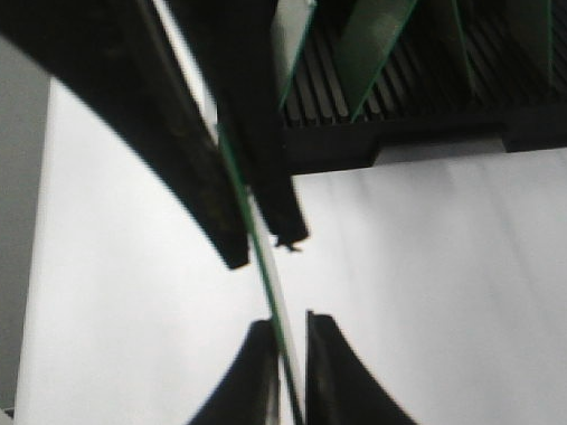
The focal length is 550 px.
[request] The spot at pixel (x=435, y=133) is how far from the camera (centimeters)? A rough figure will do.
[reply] 33 cm
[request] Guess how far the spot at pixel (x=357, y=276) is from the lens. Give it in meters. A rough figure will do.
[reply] 0.30 m
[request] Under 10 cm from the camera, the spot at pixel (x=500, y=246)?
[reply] No
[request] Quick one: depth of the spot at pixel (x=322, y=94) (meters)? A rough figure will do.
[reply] 0.32 m
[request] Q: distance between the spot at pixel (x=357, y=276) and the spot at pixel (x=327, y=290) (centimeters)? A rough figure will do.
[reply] 2 cm
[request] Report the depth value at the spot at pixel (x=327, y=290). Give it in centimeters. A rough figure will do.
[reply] 29 cm
